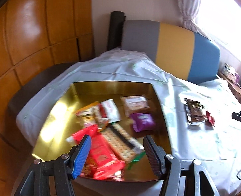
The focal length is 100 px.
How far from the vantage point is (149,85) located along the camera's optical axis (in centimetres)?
31.8

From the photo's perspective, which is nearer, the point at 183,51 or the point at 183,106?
the point at 183,106

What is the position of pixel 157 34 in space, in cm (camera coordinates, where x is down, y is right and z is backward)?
(-63.4, 36.9, -82.8)

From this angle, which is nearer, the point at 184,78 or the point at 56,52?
the point at 56,52

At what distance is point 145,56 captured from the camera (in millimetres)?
801

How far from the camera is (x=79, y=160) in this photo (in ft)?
0.23

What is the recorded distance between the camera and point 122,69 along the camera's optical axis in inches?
19.94

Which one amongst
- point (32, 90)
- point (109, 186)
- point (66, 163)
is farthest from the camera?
point (32, 90)

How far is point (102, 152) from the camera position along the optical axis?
0.546 ft

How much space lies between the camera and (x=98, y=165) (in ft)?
0.46

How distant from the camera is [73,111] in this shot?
11.30 inches

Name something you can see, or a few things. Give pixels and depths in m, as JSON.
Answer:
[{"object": "red pack", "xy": [101, 155], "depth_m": 0.159}, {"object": "gold box", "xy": [102, 87], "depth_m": 0.339}, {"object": "purple pack", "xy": [142, 121], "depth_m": 0.214}, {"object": "cracker pack", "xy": [119, 142], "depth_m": 0.191}]

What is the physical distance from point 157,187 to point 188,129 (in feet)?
0.60

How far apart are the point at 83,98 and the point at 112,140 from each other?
19.9cm

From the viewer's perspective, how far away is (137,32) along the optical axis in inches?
34.78

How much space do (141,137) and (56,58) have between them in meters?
0.98

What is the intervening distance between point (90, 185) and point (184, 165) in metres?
0.19

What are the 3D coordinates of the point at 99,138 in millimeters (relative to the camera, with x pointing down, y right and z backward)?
(82, -43, -194)
